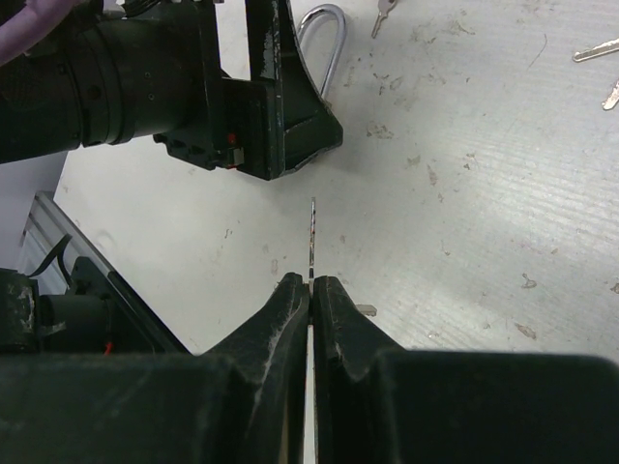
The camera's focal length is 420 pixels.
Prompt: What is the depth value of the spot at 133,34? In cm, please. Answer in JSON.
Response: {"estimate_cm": 19.3}

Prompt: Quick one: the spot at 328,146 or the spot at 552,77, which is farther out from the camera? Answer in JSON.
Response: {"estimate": "spot at 328,146"}

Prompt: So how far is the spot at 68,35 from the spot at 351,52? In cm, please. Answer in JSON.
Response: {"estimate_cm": 18.7}

